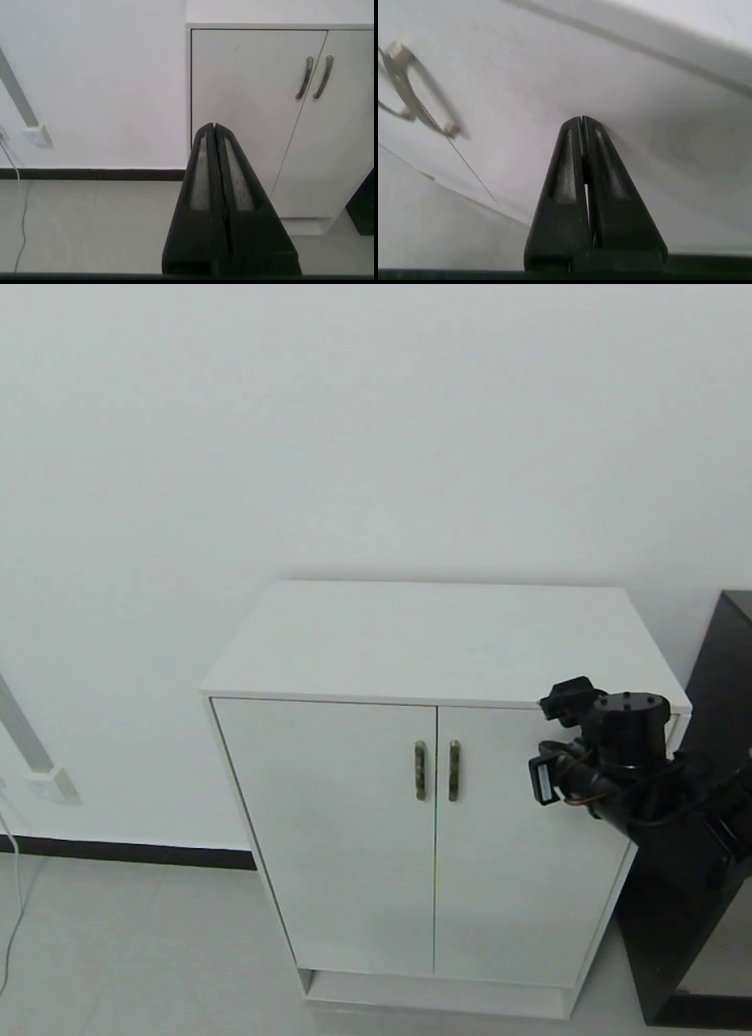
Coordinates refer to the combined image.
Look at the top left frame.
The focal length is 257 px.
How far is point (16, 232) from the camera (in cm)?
102.7
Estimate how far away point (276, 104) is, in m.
0.588
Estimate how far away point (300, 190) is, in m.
0.820
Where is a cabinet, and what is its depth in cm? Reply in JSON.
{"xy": [257, 101], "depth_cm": 57.9}
